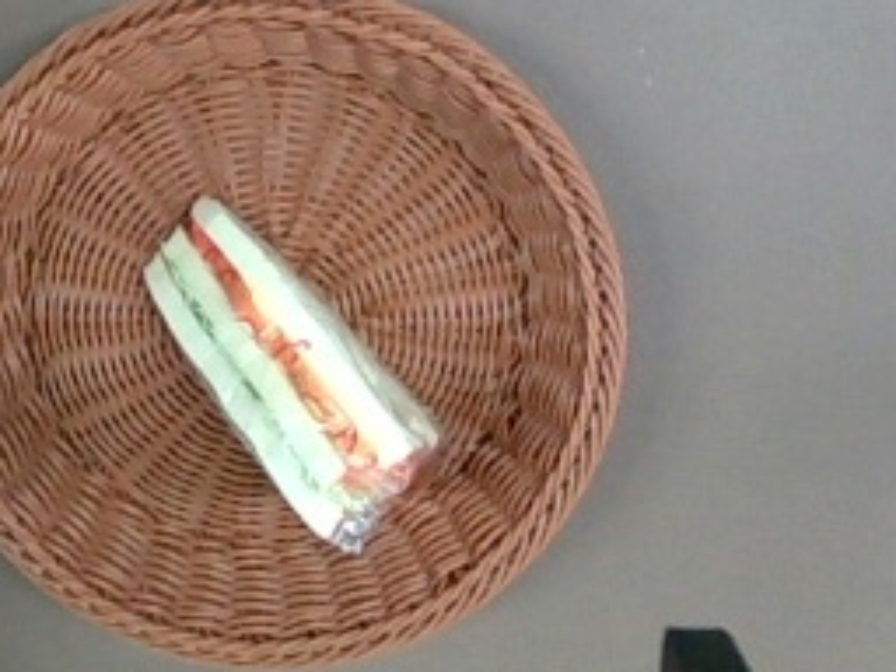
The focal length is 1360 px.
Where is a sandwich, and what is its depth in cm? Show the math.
Pixel: (285, 372)
Endpoints: (228, 421), (337, 322)
Apparent size = √((337 - 228)² + (421 - 322)²) = 147 px
Real size ≈ 5.7 cm
Depth = focal length · real size / apparent size = 1360 · 5.7 / 147 = 52.7 cm
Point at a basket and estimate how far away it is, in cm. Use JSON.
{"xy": [33, 400], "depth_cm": 59.9}
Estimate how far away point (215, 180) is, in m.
0.584
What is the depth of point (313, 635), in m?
0.586
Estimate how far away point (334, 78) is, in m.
0.578
